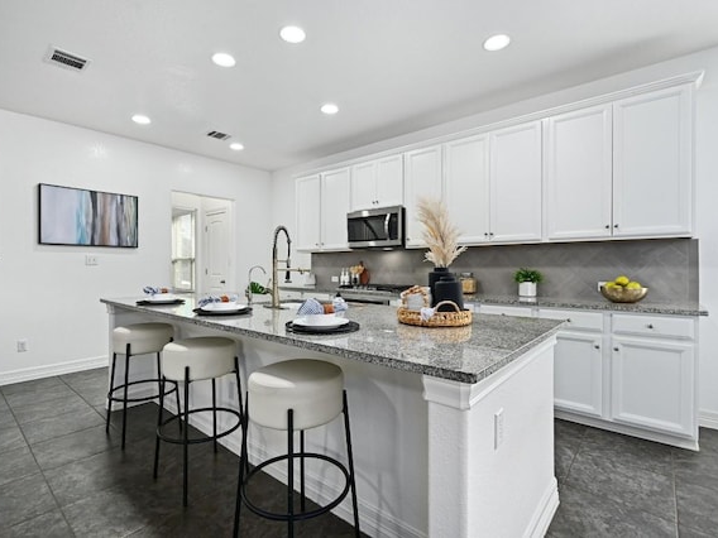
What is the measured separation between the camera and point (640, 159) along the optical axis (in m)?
2.75

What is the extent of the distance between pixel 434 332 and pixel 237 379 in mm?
1245

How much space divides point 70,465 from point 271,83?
3061 mm

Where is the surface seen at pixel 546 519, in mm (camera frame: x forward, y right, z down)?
(1700, 834, 1119)

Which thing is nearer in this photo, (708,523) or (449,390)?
(449,390)

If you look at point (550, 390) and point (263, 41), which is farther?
point (263, 41)

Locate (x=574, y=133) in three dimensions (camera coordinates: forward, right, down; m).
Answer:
(3.01, 1.69, -1.07)

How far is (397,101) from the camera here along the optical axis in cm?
355

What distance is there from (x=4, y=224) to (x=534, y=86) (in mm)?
5143

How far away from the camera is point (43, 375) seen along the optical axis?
3820 mm

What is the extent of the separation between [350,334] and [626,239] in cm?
248

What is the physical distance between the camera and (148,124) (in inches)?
158

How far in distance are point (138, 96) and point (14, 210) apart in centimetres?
178

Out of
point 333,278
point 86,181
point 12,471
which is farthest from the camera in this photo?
point 333,278

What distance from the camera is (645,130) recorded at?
8.94 feet

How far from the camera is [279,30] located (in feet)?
8.04

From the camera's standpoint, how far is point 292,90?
3.30m

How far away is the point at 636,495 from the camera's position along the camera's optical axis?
6.41 feet

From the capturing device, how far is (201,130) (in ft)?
13.9

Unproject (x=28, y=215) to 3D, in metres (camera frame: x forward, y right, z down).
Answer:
(3.75, -3.40, -0.55)

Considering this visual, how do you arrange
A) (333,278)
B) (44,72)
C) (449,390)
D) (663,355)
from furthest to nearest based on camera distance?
(333,278) → (44,72) → (663,355) → (449,390)

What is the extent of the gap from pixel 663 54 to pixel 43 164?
5660 mm
